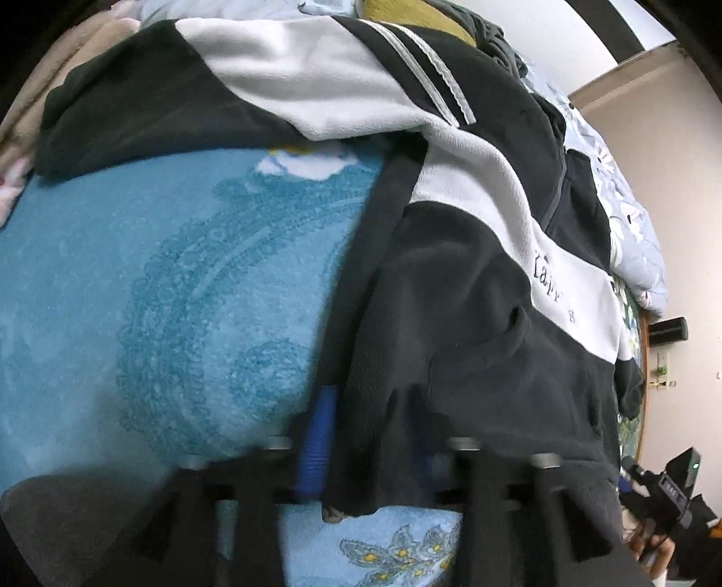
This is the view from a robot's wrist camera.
Query: Where along the depth axis is pixel (251, 365), counting from the camera in centimeters? Round it. Return JSON.
Result: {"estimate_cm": 14}
Query: When you look at this picture and think about how far things are from the camera, which would you say is nearer, pixel (347, 107) or pixel (272, 423)? Return JSON.
Result: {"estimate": "pixel (272, 423)"}
Query: Between pixel (201, 145) and pixel (528, 244), how much farther out is the latter in centimeters? Round it. Return JSON.
Result: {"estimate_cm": 4}
Query: I want to know how far pixel (527, 418) is from the camera. Answer in centimeters. Round it. Return JSON.
Result: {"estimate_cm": 18}
Query: In this image, is pixel (409, 96) over 38 cm away from the camera? Return JSON.
Result: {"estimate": false}
